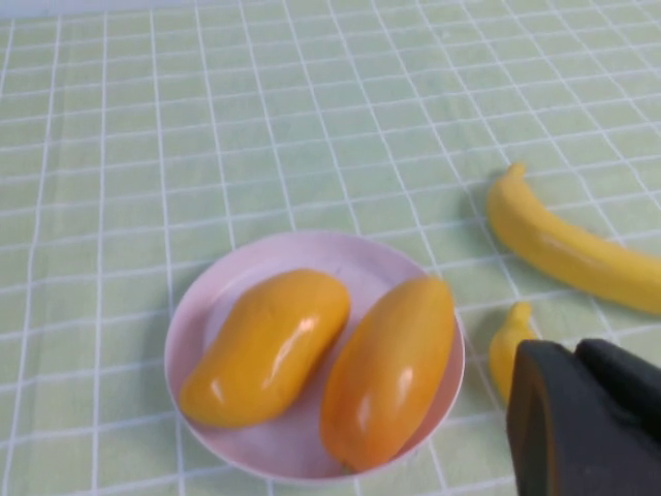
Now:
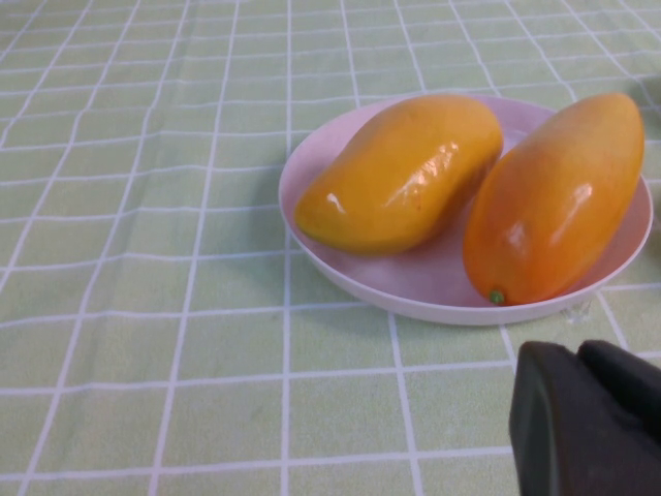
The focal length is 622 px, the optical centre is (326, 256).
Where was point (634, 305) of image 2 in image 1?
[452, 442]
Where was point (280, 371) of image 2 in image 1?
out of view
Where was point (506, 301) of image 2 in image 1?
[355, 471]
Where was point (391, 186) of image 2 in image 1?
[259, 379]
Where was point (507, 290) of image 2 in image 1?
[353, 465]
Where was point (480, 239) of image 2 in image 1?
[331, 423]
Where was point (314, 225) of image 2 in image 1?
[198, 413]
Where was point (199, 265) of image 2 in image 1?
[101, 436]
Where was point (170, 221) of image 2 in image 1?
[69, 388]
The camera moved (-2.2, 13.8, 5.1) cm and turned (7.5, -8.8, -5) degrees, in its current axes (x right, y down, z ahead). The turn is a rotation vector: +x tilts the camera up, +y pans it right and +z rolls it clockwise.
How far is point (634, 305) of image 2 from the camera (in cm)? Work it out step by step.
In image 1: (452, 442)
Lens distortion: small
Corrected for the turn = (452, 442) rotated by (-7.5, 8.8, 5) degrees = (543, 561)
Disparity in y = 561 - 305 = 256 px
Pixels from centre = 561 - 256 = 305 px
Depth = (focal length × move down - pixels from centre × move ahead) / disparity = (622 × 13.8 - 305 × 5.1) / 256 = (8583.6 - 1555.5) / 256 = 7028.1 / 256 = 27.5 cm
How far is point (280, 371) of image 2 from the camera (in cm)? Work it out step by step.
In image 1: out of view, so can't triangulate
Depth by eye ≈ 25.9 cm
